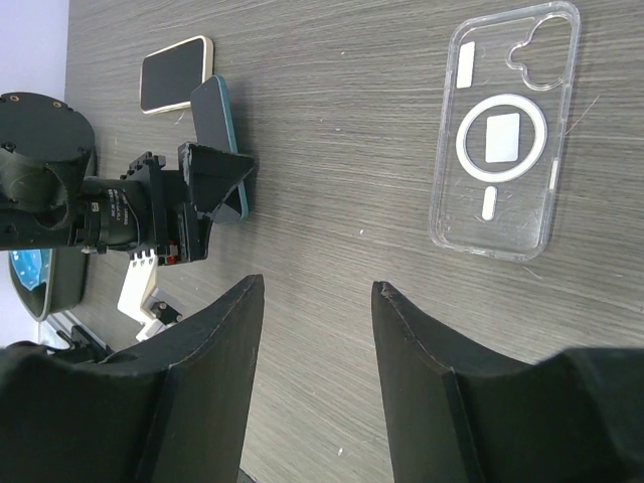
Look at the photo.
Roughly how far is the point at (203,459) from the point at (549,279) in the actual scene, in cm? 22.9 centimetres
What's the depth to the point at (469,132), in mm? 266 millimetres
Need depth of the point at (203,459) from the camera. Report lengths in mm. 78 millimetres
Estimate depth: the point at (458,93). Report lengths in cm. 27.0 centimetres
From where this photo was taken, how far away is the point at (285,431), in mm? 386 millimetres
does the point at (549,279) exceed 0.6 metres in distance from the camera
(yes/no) no
